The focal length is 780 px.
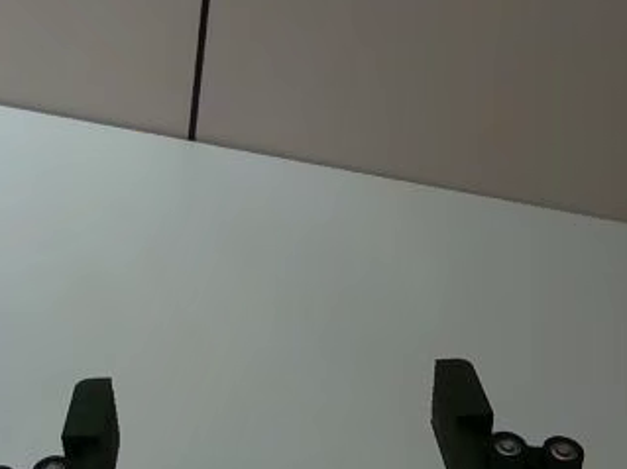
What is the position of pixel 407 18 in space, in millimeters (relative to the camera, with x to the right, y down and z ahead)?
(49, -113, 400)

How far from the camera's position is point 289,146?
0.462 meters

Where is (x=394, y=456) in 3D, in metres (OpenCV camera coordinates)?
(0.035, 0.097, 0.353)

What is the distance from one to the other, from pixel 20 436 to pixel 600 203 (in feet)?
1.126

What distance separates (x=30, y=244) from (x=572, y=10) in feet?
0.983

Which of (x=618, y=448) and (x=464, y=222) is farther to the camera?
(x=464, y=222)

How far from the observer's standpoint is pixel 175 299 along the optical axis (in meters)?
0.388

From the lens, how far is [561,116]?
1.413ft

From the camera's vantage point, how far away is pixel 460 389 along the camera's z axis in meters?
0.161

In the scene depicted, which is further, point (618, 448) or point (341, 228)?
point (341, 228)

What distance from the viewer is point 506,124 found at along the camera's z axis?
438 mm

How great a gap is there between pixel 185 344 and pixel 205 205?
9.5cm

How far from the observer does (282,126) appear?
45.3 cm

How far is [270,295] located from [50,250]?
0.380 feet

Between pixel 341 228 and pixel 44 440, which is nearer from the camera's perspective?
pixel 44 440

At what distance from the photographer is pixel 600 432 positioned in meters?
0.385

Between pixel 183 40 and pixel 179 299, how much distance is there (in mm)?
144

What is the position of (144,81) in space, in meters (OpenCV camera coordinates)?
(-0.099, -0.090, 0.441)

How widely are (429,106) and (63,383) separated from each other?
242 mm

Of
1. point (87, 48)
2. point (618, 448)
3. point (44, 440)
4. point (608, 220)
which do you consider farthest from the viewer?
point (608, 220)

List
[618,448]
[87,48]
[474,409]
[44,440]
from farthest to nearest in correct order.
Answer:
[87,48], [618,448], [44,440], [474,409]

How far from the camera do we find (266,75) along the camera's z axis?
0.430m

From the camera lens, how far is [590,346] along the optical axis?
0.421 meters
